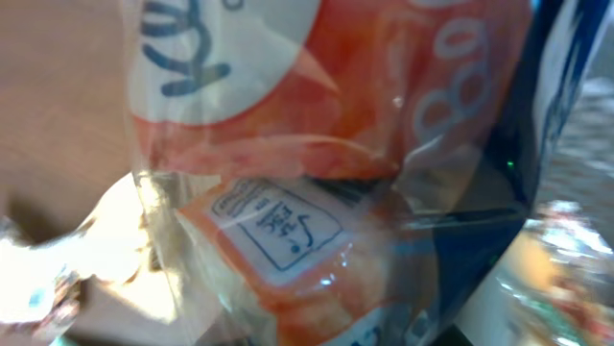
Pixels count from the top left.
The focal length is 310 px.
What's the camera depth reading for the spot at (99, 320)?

31.1 cm

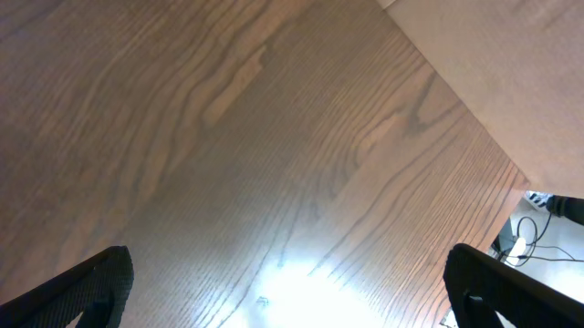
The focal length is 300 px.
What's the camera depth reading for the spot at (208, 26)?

34.3 cm

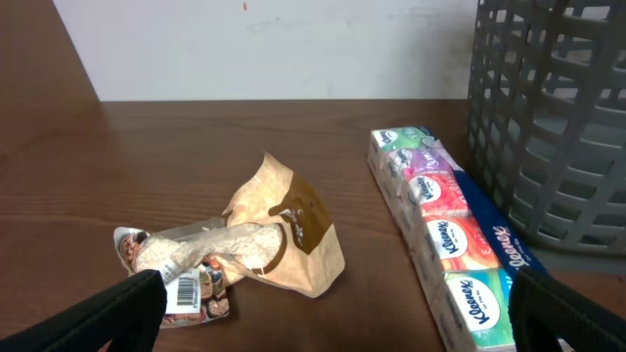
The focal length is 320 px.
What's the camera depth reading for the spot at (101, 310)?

6.7 cm

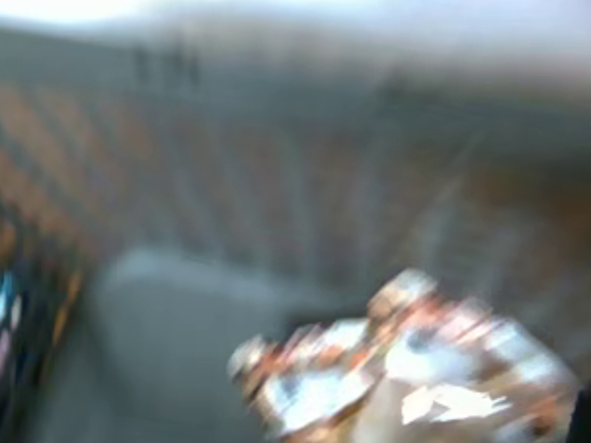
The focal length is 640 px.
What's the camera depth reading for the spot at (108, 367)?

47.7 cm

